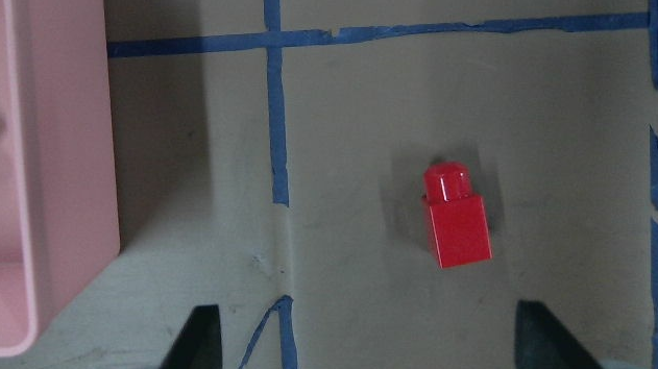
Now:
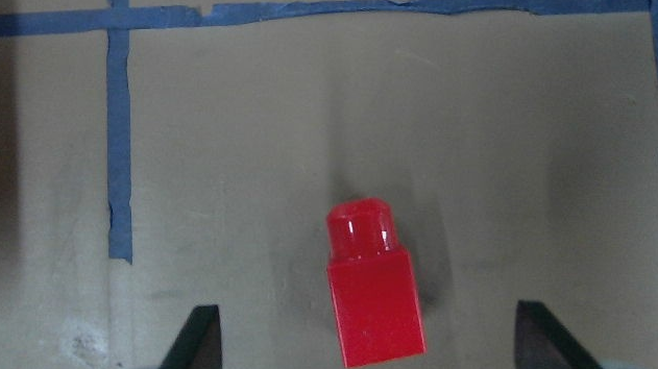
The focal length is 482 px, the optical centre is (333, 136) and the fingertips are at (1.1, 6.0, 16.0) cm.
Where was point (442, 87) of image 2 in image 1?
[501, 84]
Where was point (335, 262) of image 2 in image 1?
[432, 203]
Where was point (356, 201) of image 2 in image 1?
[444, 164]
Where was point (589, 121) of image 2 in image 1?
[602, 107]
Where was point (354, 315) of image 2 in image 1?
[446, 236]
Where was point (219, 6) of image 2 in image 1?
[344, 29]
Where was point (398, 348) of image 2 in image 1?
[474, 256]
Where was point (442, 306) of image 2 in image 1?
[497, 231]
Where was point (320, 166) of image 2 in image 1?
[415, 139]
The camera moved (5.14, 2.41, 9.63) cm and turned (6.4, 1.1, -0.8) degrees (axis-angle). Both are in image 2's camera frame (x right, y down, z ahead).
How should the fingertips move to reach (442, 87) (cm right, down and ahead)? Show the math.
Same point in image 1: (501, 84)
Lens distortion: small
Without the rotation = (501, 84) rotated by (-6.4, -1.1, 0.8) degrees = (490, 140)
Shift in y = 140 − 87 = 53 px
Pixels from centre = 140 − 136 = 4 px
Depth = (focal length × move down − pixels from centre × move ahead) / shift = (482 × 2.41 − 4 × 9.63) / 53 = (1161.62 − 38.52) / 53 = 1123.1 / 53 = 21.2 cm
Right of the camera = (x − centre x) × depth / focal length = (442 − 333) × 21.2 / 482 = 4.8 cm
Down from the camera = (y − centre y) × depth / focal length = (87 − 136) × 21.2 / 482 = -2.2 cm
Offset = (right, down, depth) − fingertips = (4.8, -2.2, 21.2) − (1.1, 6.0, 16.0) = (3.7, -8.2, 5.2) cm
If I closed now, would that point be between the fingertips? no
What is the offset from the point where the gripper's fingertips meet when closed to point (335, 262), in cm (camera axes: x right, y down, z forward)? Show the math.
Same point in image 1: (432, 203)
Lens distortion: small
Without the rotation = (432, 203) rotated by (-6.4, -1.1, 0.8) degrees = (423, 260)
Shift in x = 423 − 335 = 88 px
Pixels from centre = 423 − 333 = 90 px
Depth = (focal length × move right − pixels from centre × move ahead) / shift = (482 × 5.14 − 90 × 9.63) / 88 = (2477.48 − 866.7) / 88 = 1610.78 / 88 = 18.3 cm
Right of the camera = (x − centre x) × depth / focal length = (335 − 333) × 18.3 / 482 = 0.1 cm
Down from the camera = (y − centre y) × depth / focal length = (262 − 136) × 18.3 / 482 = 4.8 cm
Offset = (right, down, depth) − fingertips = (0.1, 4.8, 18.3) − (1.1, 6.0, 16.0) = (-1.0, -1.2, 2.3) cm
If I closed now, would that point be between the fingertips? no
